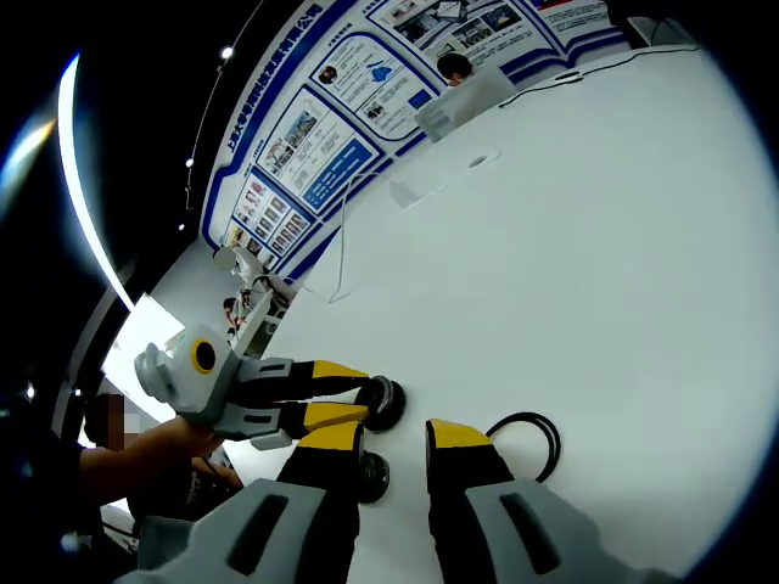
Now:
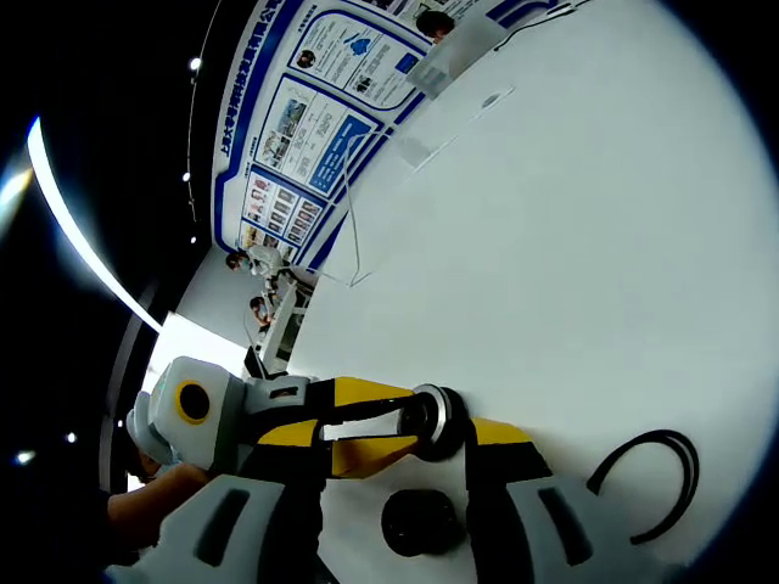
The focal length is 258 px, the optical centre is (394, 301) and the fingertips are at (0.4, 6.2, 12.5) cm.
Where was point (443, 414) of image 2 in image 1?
[387, 396]
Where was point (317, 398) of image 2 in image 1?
[300, 378]
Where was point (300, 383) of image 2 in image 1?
[286, 362]
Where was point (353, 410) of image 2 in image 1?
[325, 383]
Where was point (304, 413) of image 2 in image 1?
[289, 382]
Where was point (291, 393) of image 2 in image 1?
[278, 368]
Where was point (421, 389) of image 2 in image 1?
[375, 378]
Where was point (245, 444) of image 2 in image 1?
[233, 404]
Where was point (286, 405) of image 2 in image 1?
[273, 376]
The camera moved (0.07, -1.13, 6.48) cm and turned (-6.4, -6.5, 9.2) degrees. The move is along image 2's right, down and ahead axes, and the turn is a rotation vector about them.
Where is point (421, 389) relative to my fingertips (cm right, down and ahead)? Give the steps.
In image 1: (375, 378)
Lens distortion: small
Without the rotation = (375, 378) rotated by (6.4, 6.5, -9.2) degrees = (414, 347)
Disparity in y = 347 - 389 = -42 px
Pixels from centre = 347 - 301 = 46 px
Depth = (focal length * move down - pixels from centre * move ahead) / disparity = (258 * (-1.13) - 46 * 6.48) / (-42) = (-291.54 - 298.08) / (-42) = -589.62 / (-42) = 14.0 cm
Right of the camera: about 1.5 cm
Down from the camera: about 5.1 cm
Offset = (right, down, depth) - fingertips = (1.5, 5.1, 14.0) - (0.4, 6.2, 12.5) = (1.1, -1.1, 1.5) cm
Would closing now pinch that exact spot? maybe
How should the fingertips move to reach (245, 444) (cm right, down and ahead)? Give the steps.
In image 1: (233, 404)
Lens distortion: too large to triangulate
Depth by eye: about 13.4 cm
Right of the camera: about -10.2 cm
Down from the camera: about 9.8 cm
Offset = (right, down, depth) - fingertips = (-10.2, 9.8, 13.4) - (0.4, 6.2, 12.5) = (-10.6, 3.6, 0.9) cm
Would closing now pinch that exact spot? no
